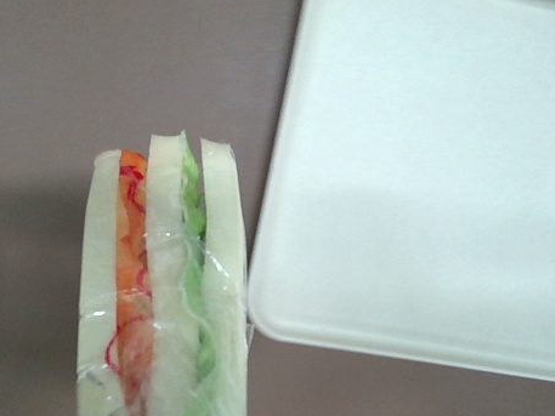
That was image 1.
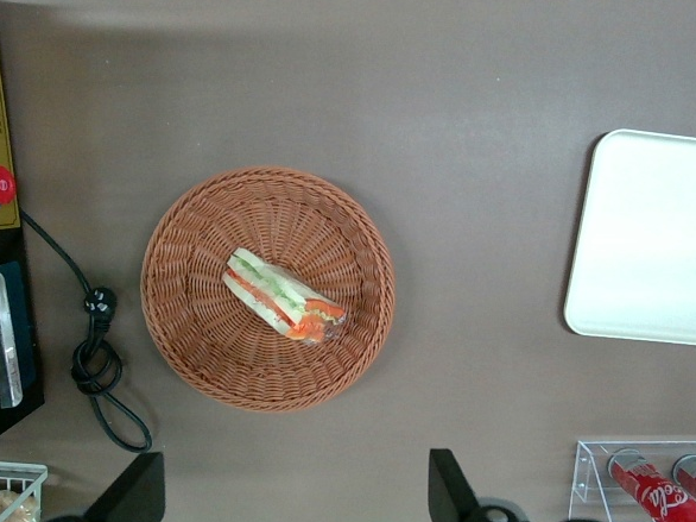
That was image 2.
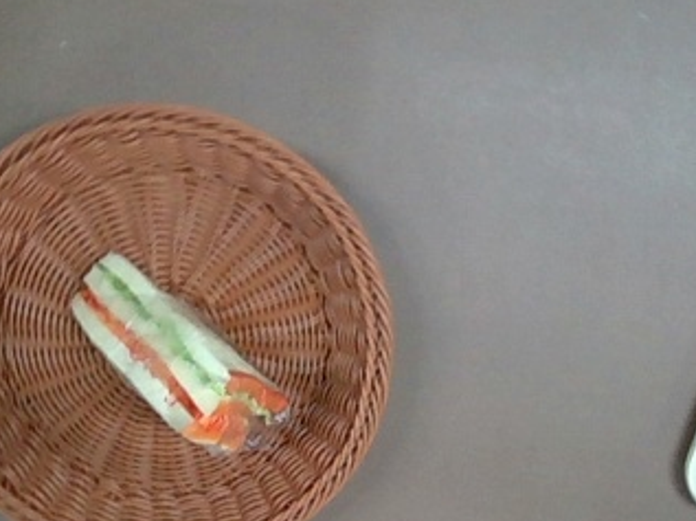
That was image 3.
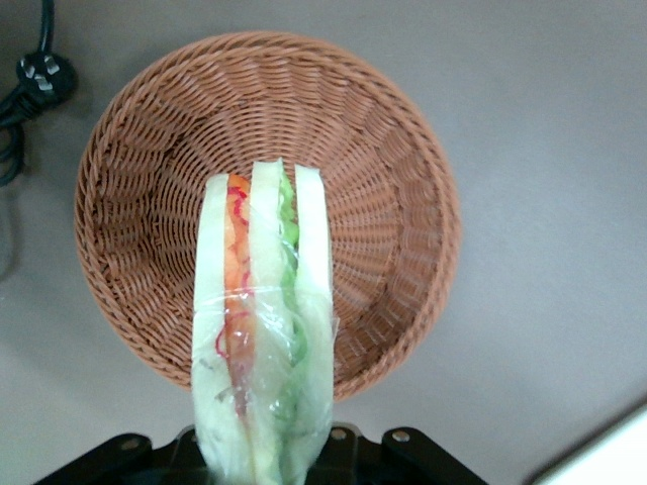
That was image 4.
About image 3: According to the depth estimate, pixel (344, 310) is 21.6 in from the camera.
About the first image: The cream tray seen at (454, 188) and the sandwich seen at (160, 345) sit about 11.3 in from each other.
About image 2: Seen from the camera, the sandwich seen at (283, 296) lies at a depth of 18.9 in.
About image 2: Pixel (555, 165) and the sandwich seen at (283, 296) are 14.7 in apart.
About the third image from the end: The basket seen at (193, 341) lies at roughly 22.4 in from the camera.
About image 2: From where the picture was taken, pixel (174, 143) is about 22.2 in away.
